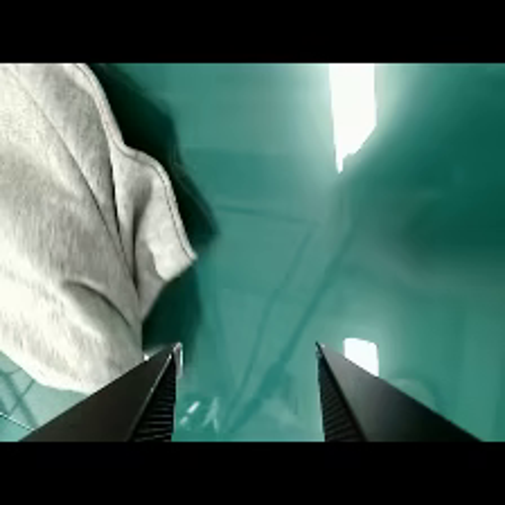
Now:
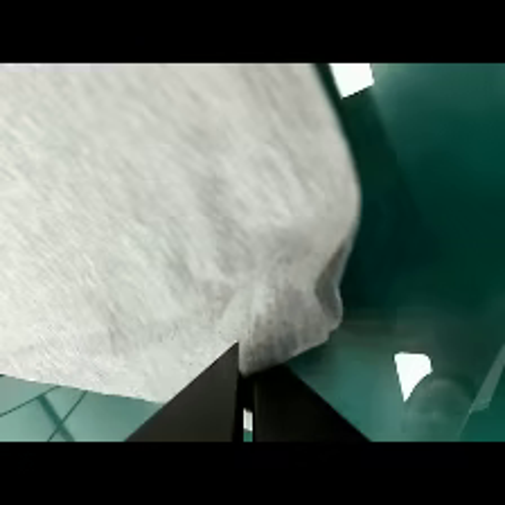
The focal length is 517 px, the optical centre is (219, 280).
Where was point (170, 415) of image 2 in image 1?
on the gripper
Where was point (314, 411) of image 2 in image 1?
on the gripper
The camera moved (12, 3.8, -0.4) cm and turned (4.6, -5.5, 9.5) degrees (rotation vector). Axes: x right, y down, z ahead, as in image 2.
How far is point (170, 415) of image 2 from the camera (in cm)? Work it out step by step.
Match in image 1: it moves with the camera, so can't triangulate
Depth by eye ≈ 11.4 cm
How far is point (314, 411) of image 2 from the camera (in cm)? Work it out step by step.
Match in image 1: it moves with the camera, so can't triangulate
Depth by eye ≈ 11.8 cm
